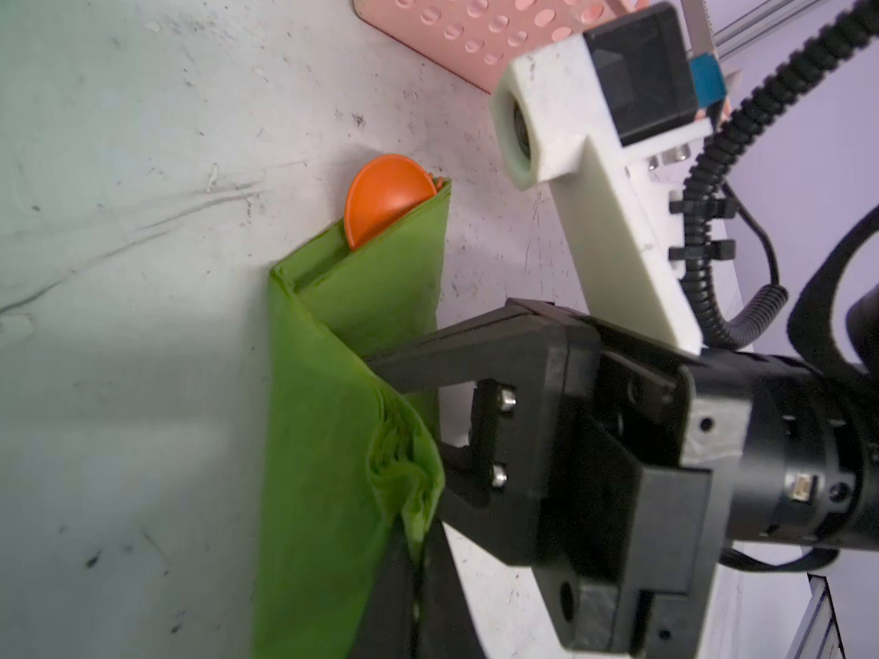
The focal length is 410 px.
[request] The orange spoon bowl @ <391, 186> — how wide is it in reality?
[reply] The orange spoon bowl @ <391, 186>: about 2.2 cm.
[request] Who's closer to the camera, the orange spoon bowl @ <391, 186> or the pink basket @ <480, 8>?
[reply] The orange spoon bowl.
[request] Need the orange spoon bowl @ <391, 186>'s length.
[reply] 3.8 cm or so.
